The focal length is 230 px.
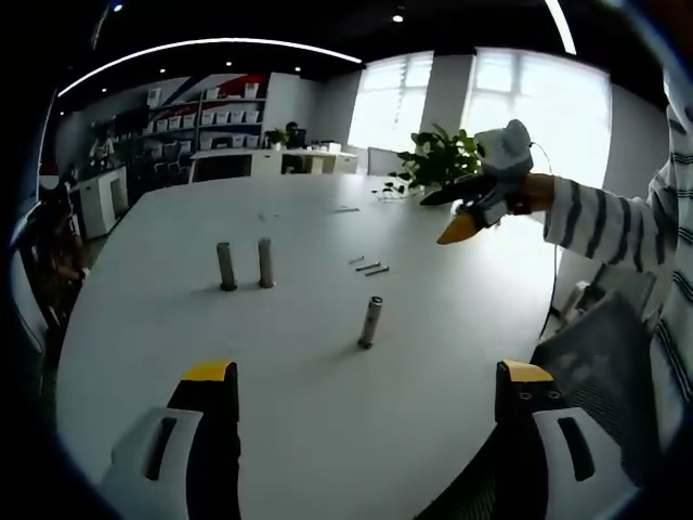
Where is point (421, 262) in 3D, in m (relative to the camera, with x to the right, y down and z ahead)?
(0.117, -0.004, 0.445)

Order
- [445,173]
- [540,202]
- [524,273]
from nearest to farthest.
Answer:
[540,202]
[524,273]
[445,173]

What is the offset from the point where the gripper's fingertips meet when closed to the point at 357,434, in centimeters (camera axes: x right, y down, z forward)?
(-0.8, 8.4, 3.7)

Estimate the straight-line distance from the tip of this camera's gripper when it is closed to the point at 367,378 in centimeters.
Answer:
10.6

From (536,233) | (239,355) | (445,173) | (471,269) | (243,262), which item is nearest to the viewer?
(239,355)

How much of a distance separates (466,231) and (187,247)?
0.463 metres

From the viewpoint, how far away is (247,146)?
403.2 centimetres

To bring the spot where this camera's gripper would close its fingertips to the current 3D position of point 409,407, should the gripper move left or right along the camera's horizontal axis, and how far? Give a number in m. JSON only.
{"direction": "right", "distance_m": 0.041}

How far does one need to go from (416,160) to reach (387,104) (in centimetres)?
319.4

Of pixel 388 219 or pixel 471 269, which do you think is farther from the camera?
pixel 388 219

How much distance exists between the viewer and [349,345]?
0.794 ft

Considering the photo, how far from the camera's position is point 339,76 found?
12.366 feet

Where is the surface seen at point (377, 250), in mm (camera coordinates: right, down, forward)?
(29, -28, 456)

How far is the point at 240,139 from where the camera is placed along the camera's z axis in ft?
12.634

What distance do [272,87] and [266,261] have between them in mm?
5549

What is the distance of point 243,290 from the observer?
282 mm

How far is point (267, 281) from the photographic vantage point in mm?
294

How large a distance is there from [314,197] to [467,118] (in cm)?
252.1

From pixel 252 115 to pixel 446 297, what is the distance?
5.299 meters

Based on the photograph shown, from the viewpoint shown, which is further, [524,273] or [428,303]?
[524,273]

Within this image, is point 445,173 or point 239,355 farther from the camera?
point 445,173

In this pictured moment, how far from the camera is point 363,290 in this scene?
13.13 inches

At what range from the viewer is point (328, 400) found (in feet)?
0.588

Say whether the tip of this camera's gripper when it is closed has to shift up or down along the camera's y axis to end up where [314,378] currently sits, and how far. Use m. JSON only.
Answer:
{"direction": "down", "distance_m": 0.050}

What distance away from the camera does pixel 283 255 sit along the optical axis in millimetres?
380

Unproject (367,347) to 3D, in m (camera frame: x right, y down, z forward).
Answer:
(0.005, 0.091, 0.242)

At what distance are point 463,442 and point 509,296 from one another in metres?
0.328
